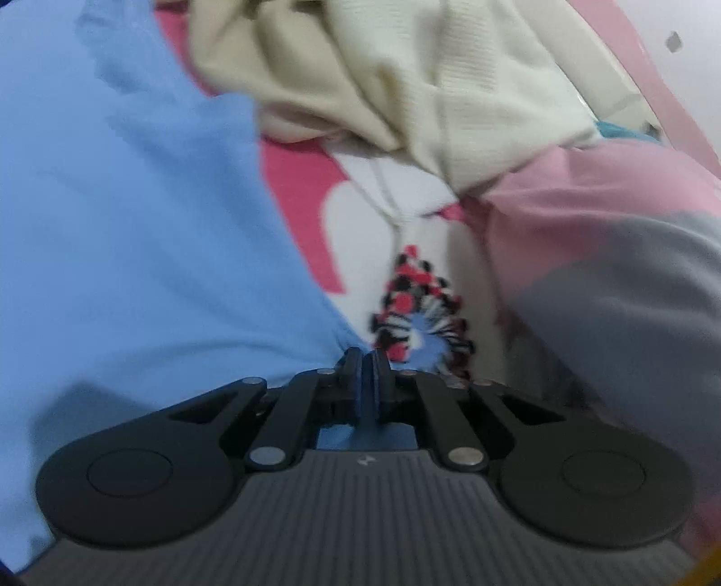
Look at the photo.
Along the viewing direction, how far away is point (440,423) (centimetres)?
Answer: 7 centimetres
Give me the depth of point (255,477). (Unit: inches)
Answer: 2 inches
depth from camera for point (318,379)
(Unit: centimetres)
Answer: 10 centimetres
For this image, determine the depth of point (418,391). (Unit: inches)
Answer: 3 inches
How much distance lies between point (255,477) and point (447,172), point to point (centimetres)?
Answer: 24 centimetres
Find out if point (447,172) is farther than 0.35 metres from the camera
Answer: nope
